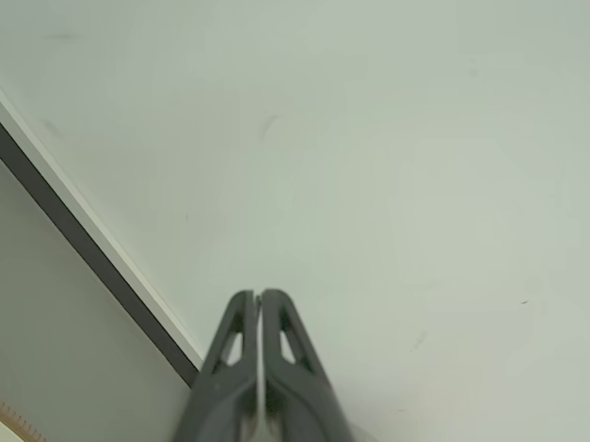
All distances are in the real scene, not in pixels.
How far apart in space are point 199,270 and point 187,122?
238 mm

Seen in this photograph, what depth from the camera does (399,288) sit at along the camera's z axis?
28.27 inches

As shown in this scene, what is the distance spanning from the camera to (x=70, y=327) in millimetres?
638

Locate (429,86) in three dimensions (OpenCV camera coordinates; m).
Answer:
(0.154, -0.156, 0.575)

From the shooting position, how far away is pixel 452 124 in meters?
0.60

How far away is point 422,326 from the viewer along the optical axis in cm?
75.1

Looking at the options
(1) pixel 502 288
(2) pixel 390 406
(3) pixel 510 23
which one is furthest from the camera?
(2) pixel 390 406

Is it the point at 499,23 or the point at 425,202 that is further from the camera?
the point at 425,202

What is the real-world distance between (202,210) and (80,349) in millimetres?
278

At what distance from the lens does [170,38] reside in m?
0.56

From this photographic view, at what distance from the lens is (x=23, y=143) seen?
0.61 m

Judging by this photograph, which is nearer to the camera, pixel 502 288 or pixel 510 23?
pixel 510 23

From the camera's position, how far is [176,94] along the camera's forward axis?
1.932ft

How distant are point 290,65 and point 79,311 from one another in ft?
1.53

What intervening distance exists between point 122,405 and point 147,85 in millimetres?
478

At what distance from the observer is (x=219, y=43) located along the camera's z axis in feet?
1.83

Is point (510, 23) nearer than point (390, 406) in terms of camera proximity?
Yes

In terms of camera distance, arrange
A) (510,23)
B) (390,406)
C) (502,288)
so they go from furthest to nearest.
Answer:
(390,406) → (502,288) → (510,23)

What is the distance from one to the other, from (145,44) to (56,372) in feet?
1.47

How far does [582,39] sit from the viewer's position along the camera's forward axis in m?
0.54

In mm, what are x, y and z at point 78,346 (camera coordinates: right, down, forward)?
(-323, 186, 642)

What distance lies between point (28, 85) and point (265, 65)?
0.31 metres

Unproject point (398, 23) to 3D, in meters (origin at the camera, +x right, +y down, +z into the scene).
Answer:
(0.111, -0.218, 0.543)
